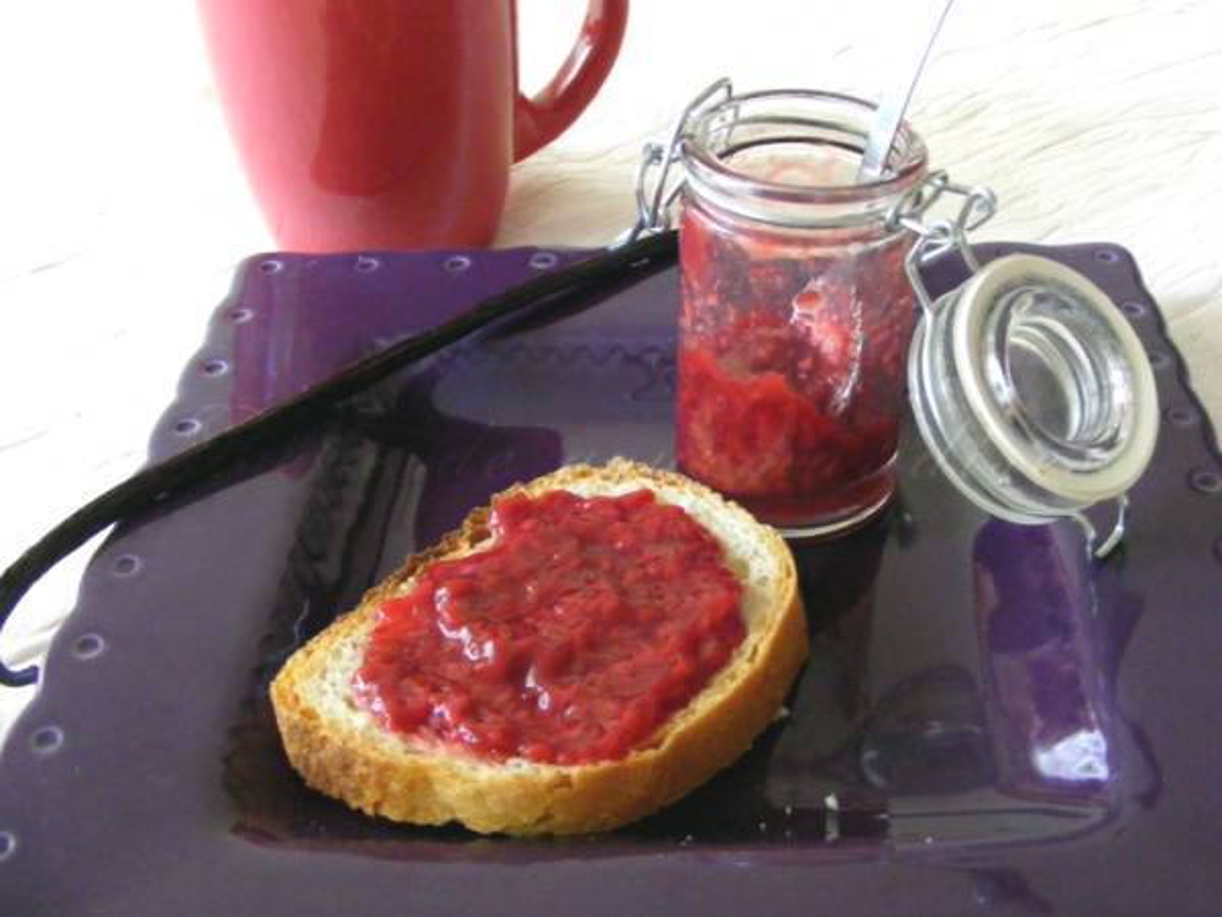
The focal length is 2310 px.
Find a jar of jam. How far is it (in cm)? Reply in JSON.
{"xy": [864, 333], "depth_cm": 51.2}
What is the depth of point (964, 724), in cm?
48.3
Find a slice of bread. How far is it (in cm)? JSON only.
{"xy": [532, 785], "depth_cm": 45.1}
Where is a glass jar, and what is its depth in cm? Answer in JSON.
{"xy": [791, 306], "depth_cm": 51.0}
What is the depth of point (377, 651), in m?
0.481
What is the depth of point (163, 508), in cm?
51.2
